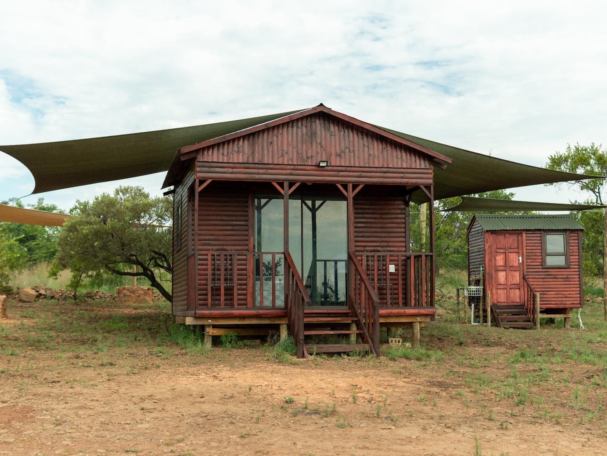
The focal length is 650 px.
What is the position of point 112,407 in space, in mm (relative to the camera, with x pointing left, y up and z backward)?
(1860, -1743, -6289)

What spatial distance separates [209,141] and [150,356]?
3.47 metres

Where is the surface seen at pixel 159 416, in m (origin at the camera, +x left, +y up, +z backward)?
(1.34, -1.75, -6.00)

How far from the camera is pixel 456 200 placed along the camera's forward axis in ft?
91.6

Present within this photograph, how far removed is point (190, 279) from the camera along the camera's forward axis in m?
11.4

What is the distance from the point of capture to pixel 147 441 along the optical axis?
17.1 feet

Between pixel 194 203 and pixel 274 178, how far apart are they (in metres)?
2.10

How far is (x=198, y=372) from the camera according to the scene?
27.5 feet

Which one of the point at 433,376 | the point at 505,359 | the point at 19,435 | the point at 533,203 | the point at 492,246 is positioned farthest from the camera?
the point at 492,246

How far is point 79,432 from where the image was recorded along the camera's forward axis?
543 centimetres

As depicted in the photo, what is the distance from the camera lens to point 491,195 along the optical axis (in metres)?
30.0

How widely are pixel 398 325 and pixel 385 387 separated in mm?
4048

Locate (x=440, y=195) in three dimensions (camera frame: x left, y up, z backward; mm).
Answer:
(-3296, 781, -15508)

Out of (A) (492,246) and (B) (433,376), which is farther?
(A) (492,246)

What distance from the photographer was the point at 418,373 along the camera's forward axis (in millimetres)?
8742

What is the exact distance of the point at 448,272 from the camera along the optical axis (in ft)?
108

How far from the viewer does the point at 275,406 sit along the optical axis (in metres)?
6.55

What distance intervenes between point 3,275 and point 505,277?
610 inches

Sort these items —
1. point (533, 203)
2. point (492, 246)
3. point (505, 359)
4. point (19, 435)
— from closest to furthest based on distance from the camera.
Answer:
point (19, 435) → point (505, 359) → point (533, 203) → point (492, 246)

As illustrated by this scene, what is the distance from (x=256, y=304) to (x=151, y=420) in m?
5.48

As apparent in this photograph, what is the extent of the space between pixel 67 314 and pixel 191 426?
12.7m

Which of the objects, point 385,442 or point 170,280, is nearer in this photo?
point 385,442

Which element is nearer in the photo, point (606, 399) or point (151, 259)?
point (606, 399)
